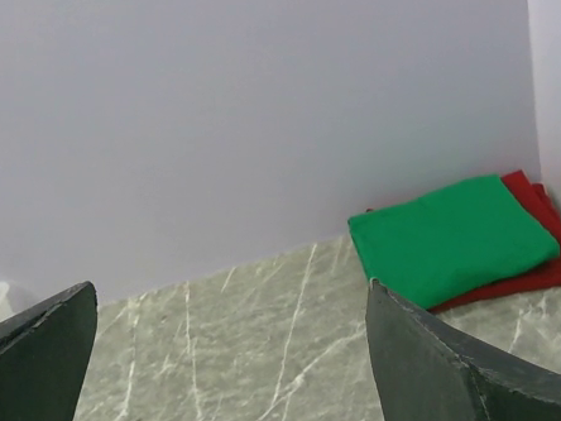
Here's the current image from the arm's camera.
How wide does the green cloth measure, in centimeters? Leave out the unit.
Answer:
22.0
Distance of the green cloth from the lens, in centimeters? Leave out the unit.
Answer:
64.9
